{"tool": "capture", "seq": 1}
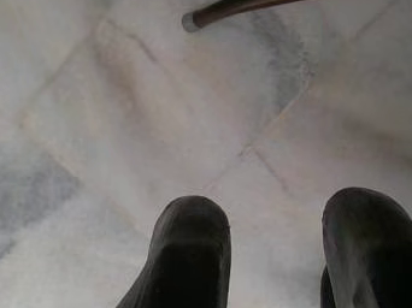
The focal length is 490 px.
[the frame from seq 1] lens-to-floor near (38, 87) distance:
711 mm
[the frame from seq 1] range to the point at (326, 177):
632 mm
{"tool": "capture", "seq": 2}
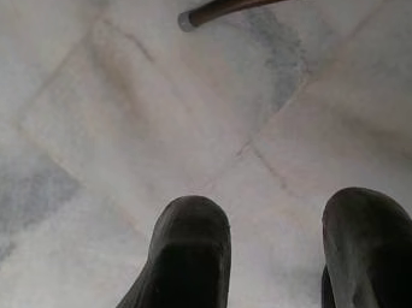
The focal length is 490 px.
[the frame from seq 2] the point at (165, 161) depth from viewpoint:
671 mm
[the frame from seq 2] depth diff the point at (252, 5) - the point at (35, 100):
-118 mm
